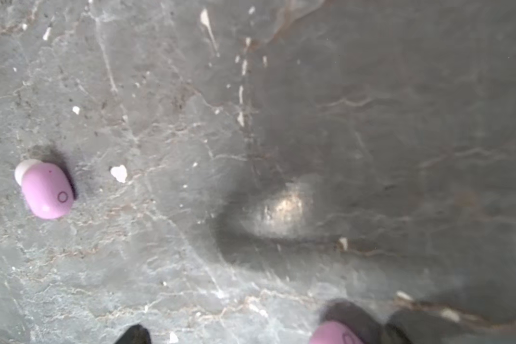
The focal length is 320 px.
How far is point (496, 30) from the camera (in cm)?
6.3
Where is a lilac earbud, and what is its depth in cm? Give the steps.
Position in the image: (46, 187)
Opposite edges: (32, 159), (59, 216)
Span in the image = sqrt((59 - 32)**2 + (216 - 159)**2) = 63 px
Actual span ~ 2.4 cm
Distance = focal length * actual span / span in the image = 320 * 2.4 / 63 = 12.2 cm
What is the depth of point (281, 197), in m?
0.095
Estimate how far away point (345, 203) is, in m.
0.088
